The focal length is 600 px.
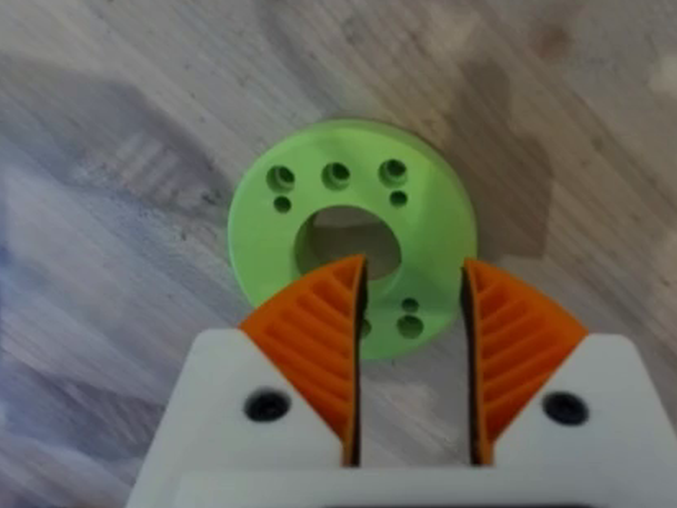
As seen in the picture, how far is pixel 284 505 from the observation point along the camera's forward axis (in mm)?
111

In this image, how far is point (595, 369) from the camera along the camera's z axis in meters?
0.14

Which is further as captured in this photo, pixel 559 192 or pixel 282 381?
pixel 559 192

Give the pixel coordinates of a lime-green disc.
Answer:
[277, 215]

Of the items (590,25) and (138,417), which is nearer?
(590,25)

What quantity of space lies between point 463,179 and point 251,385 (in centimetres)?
10.9

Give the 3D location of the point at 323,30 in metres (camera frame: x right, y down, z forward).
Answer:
(-0.005, -0.076, 0.202)

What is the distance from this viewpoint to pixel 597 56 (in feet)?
0.61

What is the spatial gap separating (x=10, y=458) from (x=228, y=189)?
0.651ft

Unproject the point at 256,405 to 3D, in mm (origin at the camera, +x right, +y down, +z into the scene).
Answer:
(-19, 35, 143)

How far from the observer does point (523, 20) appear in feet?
0.61

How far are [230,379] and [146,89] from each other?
4.98 inches

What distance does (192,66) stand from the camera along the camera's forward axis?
0.22 m

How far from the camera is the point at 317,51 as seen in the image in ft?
0.67

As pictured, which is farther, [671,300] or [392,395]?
[392,395]

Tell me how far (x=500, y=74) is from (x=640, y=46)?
44 millimetres

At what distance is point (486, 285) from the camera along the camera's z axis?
168mm

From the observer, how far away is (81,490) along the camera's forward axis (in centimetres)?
32.3
